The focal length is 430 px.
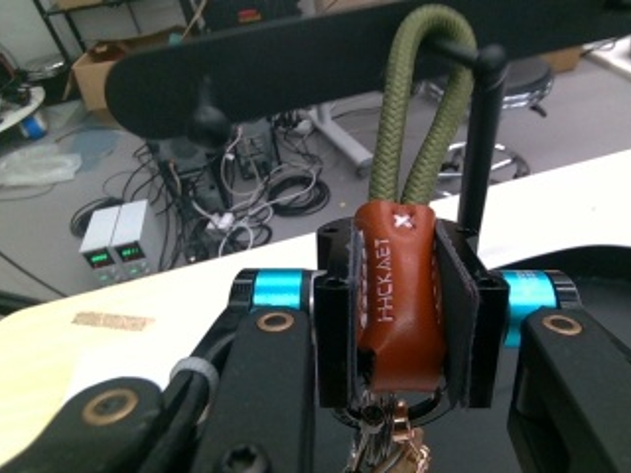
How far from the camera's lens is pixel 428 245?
0.308ft

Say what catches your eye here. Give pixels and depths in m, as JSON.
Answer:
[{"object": "key strap", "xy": [399, 296], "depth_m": 0.087}]

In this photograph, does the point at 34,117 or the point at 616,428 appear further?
the point at 34,117

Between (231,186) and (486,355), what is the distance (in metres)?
1.540

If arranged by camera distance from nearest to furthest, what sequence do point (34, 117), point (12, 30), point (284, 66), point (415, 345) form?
point (415, 345) < point (284, 66) < point (34, 117) < point (12, 30)

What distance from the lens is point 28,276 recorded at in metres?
1.491

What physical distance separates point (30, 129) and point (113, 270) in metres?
1.373

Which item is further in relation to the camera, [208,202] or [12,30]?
[12,30]

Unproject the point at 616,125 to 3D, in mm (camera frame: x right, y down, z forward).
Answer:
(1253, -465, 1669)

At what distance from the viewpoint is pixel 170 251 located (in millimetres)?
1493

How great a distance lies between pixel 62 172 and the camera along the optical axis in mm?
1964

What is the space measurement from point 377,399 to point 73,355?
0.302 metres

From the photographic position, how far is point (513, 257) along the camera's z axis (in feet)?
0.985

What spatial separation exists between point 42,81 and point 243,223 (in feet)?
5.960

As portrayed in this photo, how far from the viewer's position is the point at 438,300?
0.287 feet

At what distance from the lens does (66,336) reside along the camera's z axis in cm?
33.6

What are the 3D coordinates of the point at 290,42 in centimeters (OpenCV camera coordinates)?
(-0.7, -5.5, 12.3)

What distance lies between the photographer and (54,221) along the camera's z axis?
1.714 metres
